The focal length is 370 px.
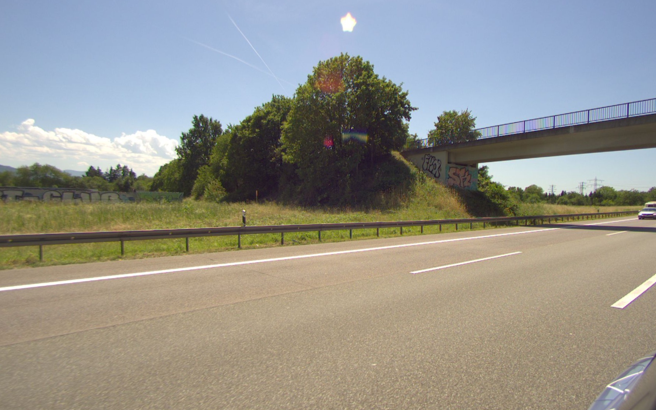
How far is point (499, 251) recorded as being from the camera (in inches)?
471

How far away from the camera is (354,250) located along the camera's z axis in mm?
12364

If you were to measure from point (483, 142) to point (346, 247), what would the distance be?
26.6 metres

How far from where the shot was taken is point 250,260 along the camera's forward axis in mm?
9973

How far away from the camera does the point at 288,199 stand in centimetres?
4573

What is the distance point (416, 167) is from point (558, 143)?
13.3 m

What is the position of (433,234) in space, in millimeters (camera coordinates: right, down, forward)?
(5531, 1485, 19173)

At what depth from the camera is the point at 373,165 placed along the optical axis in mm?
42080

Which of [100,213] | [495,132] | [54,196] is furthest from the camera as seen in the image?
[54,196]

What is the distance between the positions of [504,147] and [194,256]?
3249 cm

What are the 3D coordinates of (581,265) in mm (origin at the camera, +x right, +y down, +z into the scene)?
(6239, 1421, 9043)

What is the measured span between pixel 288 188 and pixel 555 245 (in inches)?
1448

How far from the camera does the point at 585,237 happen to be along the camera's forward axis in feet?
55.4

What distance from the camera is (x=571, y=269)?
8.48 metres

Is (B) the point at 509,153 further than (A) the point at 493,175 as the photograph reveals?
No

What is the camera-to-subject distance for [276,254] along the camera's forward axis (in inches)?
441

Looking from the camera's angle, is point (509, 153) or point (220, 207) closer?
point (220, 207)

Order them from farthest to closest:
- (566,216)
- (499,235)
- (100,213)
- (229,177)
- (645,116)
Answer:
(229,177), (566,216), (645,116), (100,213), (499,235)

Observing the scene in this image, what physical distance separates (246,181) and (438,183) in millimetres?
43632

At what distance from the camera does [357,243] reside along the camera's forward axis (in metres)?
14.6

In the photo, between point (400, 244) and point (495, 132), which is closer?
point (400, 244)

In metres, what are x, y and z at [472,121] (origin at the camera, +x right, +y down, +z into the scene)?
(19.57, -10.91, 49.64)

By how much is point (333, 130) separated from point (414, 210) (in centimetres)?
1187
